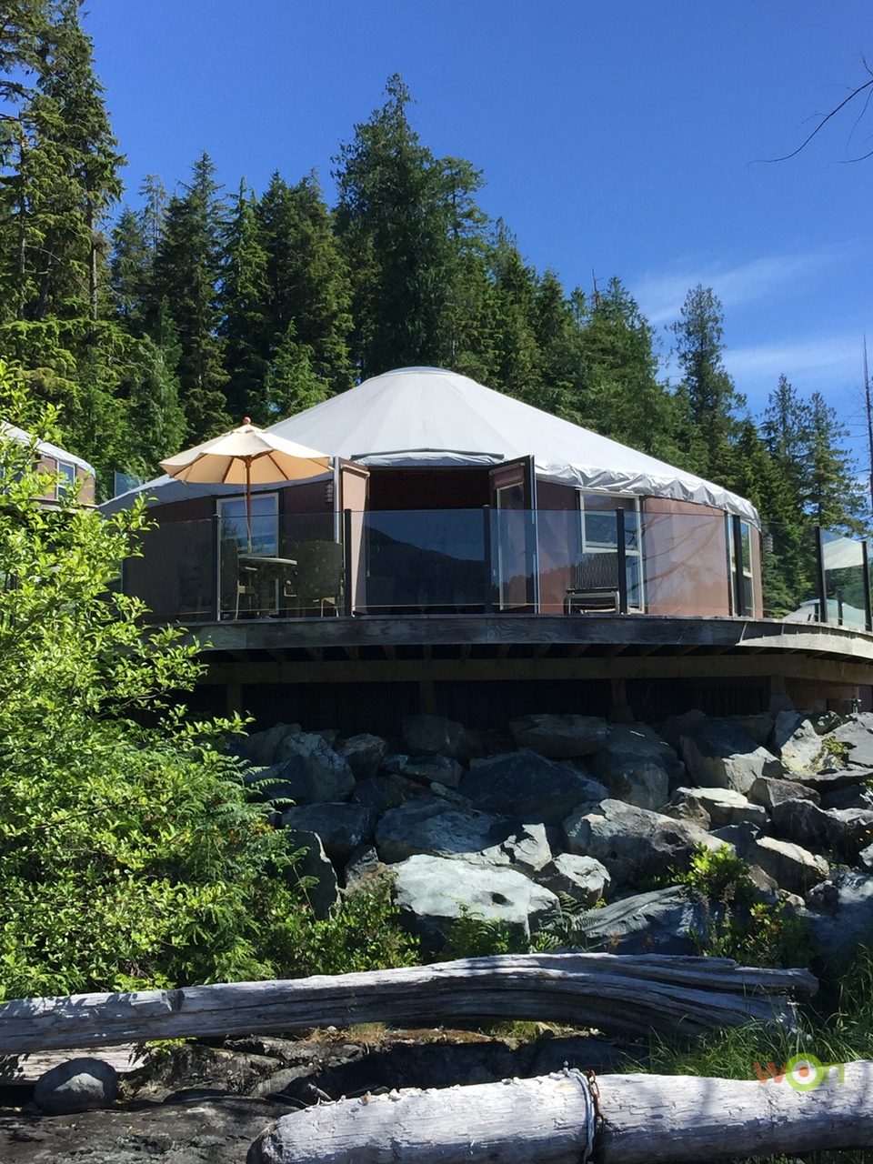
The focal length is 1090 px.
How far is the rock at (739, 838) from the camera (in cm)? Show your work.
Opposite edges: (713, 830), (746, 857)
Real size ~ 32.2 cm
Size in the image = sqrt((746 - 713)**2 + (857 - 830)**2) = 43 px
Distance from the camera = focal length * real size / size in the image = 1090 * 32.2 / 43 = 816.2 cm
